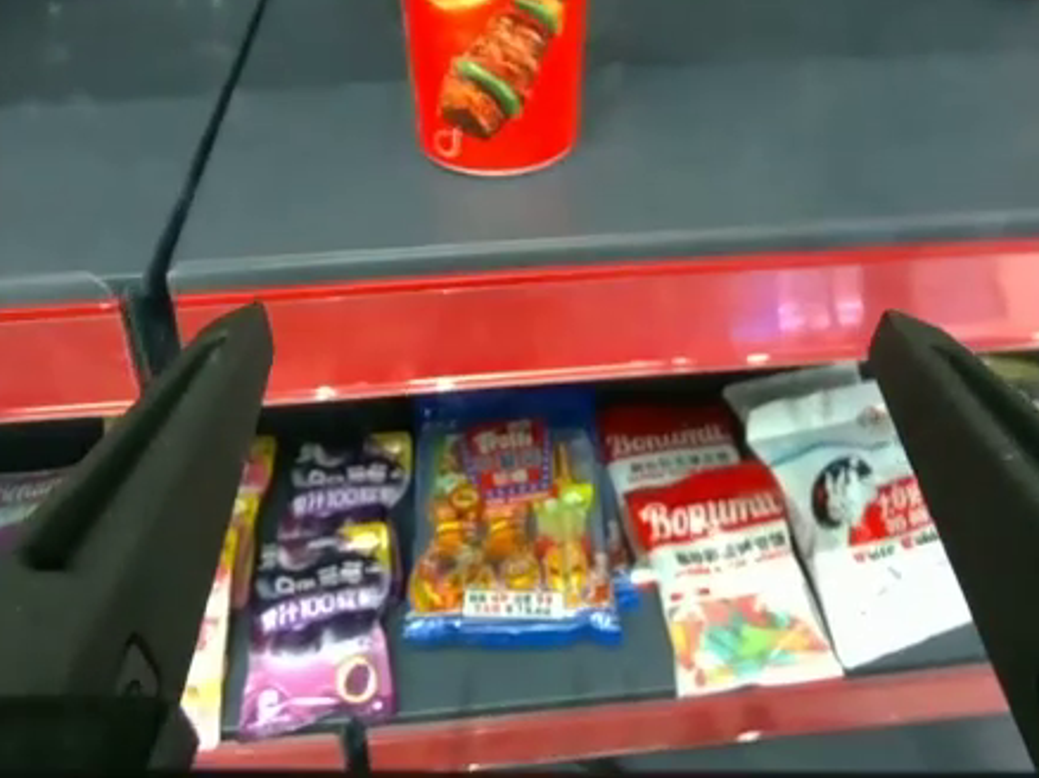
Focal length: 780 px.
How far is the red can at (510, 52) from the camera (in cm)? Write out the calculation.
Physical size ≈ 6.2 cm
Endpoints: (409, 52), (582, 52)
Size in the image = 582 − 409 = 173 px
Depth = focal length × physical size / size in the image = 780 × 6.2 / 173 = 28.0 cm
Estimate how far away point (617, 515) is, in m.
0.655
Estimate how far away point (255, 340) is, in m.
0.120
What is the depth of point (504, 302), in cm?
25.9
